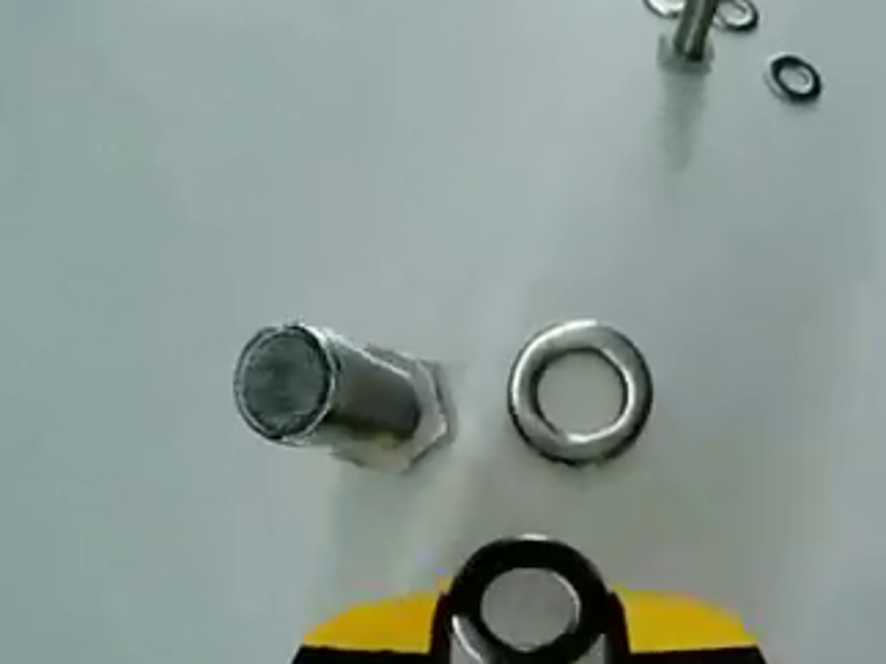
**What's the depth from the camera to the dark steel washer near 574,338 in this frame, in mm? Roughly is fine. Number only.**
150

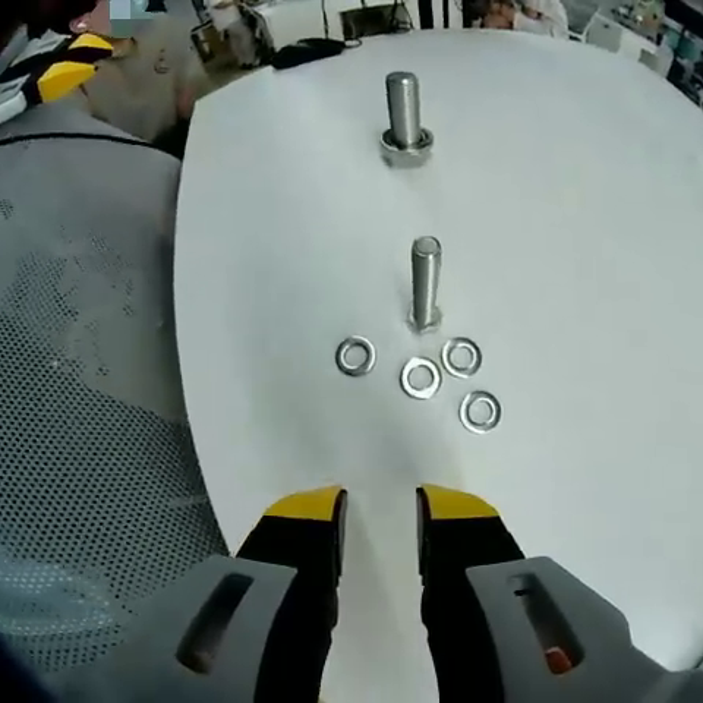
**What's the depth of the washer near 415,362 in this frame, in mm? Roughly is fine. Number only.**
148

